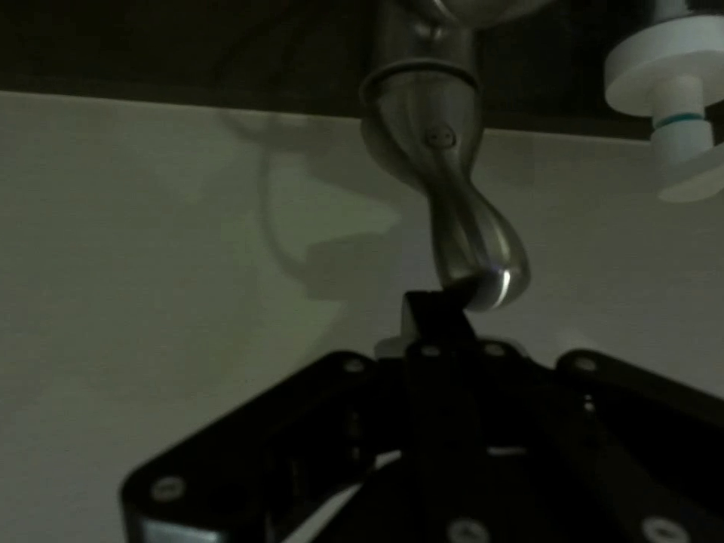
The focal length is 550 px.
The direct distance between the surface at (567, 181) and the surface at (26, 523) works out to 37.7 centimetres.
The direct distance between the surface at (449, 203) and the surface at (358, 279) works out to 16.1 centimetres.
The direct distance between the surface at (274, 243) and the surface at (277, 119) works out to 7.6 centimetres.
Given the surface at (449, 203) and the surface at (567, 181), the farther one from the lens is the surface at (567, 181).
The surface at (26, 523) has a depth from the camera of 30.6 centimetres.
